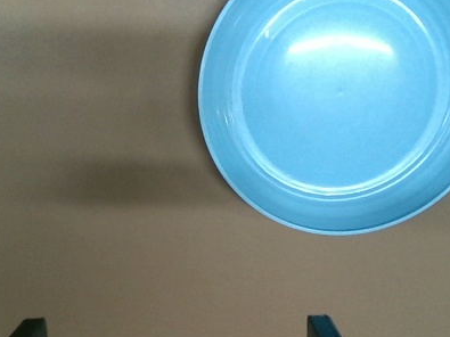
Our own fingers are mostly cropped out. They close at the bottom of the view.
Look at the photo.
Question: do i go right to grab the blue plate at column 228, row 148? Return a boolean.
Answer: True

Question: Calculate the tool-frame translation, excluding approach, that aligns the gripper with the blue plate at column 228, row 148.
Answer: Shift 2.6 centimeters to the right and 5.3 centimeters up.

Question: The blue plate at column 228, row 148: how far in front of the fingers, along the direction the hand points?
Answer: 14.7 centimeters along the approach axis.

